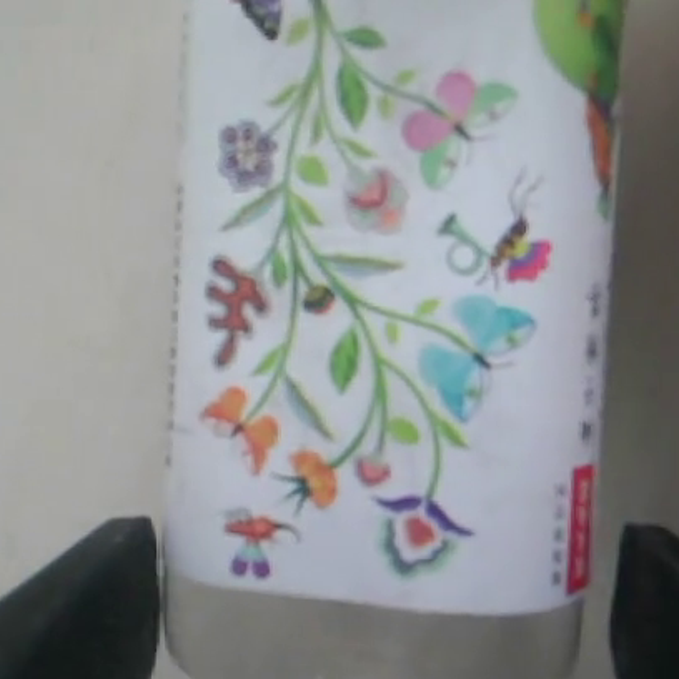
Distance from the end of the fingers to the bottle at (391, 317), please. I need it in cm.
approx 4.2 centimetres

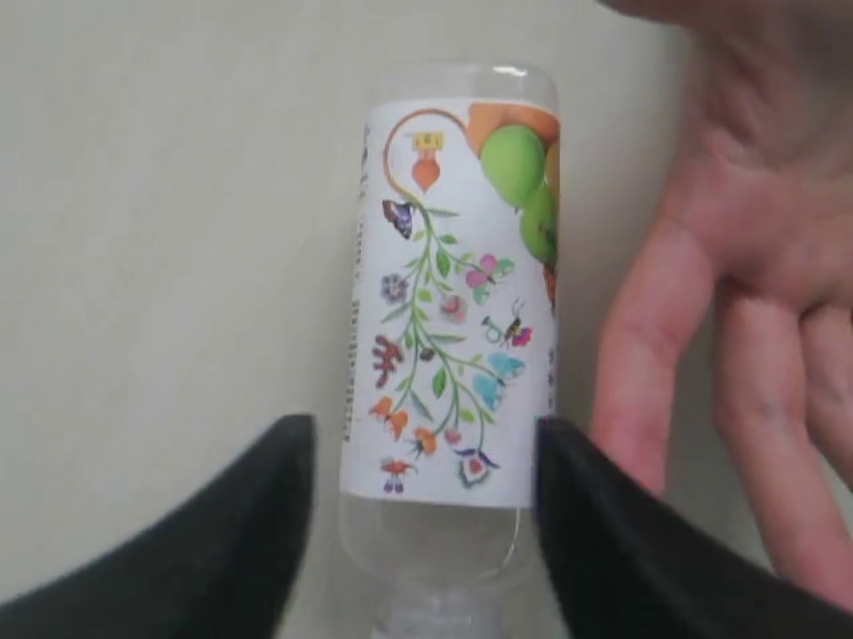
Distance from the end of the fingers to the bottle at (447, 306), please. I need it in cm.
approx 7.0 centimetres

